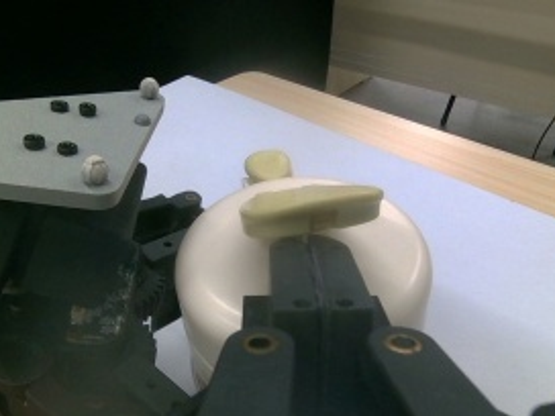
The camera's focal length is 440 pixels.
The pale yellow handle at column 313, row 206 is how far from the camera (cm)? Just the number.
9.8
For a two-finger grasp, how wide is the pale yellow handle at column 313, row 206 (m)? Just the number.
0.010
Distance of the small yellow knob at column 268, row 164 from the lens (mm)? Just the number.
175
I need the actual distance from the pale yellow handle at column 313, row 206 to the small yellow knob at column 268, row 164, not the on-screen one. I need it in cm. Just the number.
8.1
